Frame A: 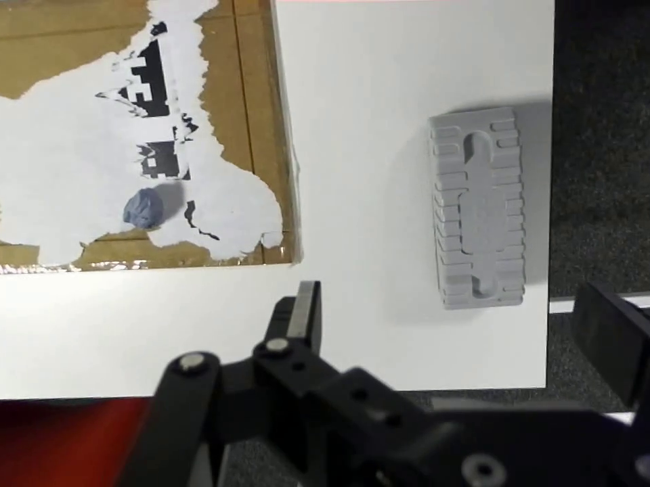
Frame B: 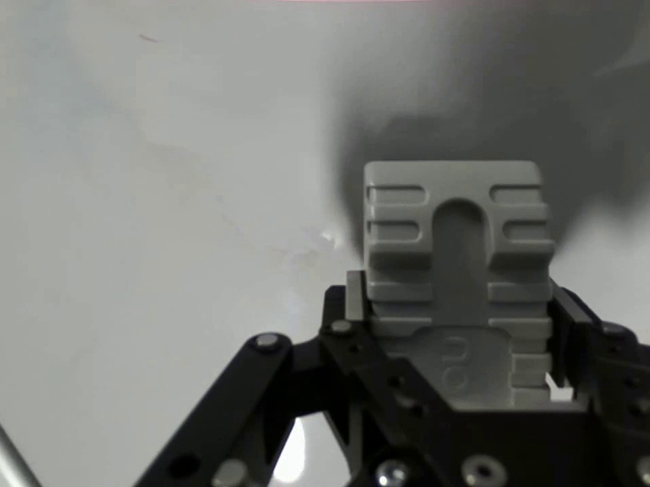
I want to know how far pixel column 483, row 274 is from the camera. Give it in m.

0.142 m

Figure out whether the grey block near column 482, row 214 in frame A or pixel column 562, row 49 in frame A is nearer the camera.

the grey block near column 482, row 214 in frame A

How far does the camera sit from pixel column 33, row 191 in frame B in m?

0.216 m

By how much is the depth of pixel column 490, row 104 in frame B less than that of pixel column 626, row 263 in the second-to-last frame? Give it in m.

0.987 m

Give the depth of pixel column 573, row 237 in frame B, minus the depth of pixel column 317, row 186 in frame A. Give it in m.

-0.195 m

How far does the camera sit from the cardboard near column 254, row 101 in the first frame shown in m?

0.366 m

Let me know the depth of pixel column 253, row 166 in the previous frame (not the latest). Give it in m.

0.379 m

